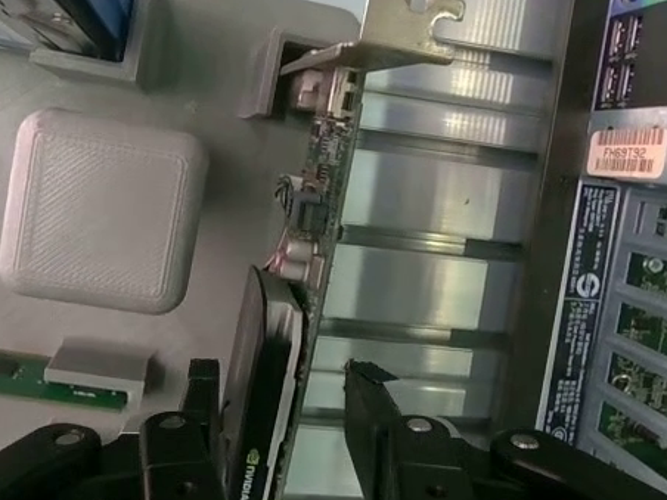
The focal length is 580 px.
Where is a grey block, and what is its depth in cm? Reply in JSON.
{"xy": [104, 195], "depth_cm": 8.7}
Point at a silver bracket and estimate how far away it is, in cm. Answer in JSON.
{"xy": [396, 37], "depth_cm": 10.9}
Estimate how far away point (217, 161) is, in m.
0.227
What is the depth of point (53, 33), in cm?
15.6
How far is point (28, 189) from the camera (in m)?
0.086
